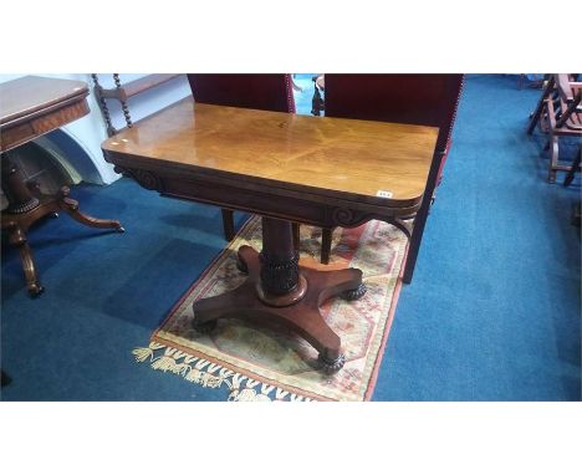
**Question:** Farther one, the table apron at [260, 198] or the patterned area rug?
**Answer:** the patterned area rug

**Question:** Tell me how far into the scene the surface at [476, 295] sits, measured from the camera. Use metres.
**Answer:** approximately 1.82 m

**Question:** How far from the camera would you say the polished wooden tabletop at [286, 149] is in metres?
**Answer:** approximately 1.24 m

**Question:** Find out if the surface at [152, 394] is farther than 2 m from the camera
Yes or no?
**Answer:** no

